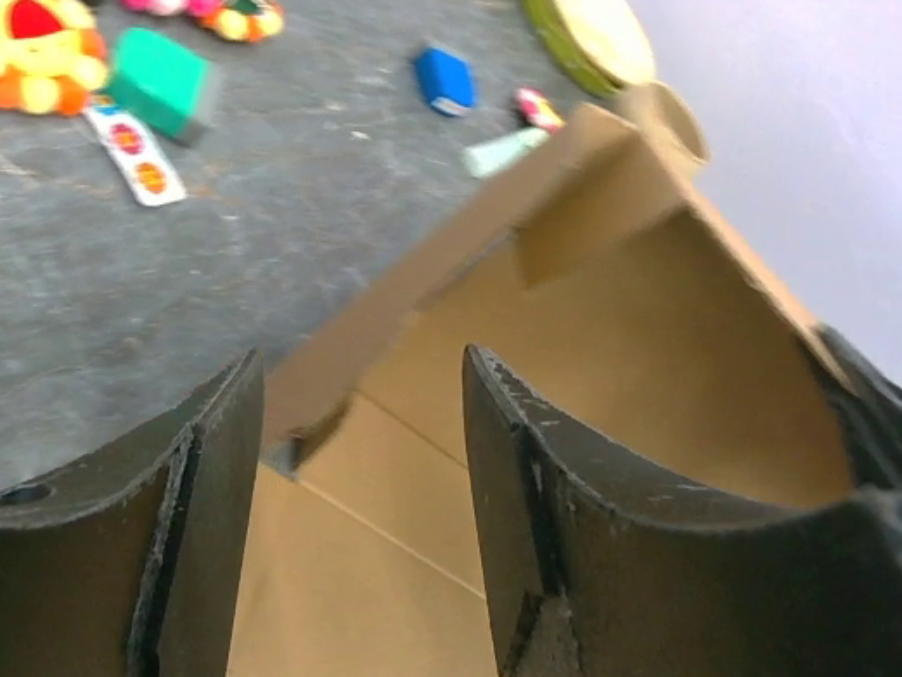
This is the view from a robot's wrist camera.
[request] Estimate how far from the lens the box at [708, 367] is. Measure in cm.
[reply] Approximately 30.4cm.
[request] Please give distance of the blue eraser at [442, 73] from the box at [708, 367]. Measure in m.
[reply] Straight line: 0.284m.
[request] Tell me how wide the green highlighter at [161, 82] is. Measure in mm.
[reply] About 51mm across.
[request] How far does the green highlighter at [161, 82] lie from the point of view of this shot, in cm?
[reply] It's roughly 31.7cm from the lens.
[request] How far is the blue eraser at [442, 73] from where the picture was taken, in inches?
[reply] It's about 19.3in away.
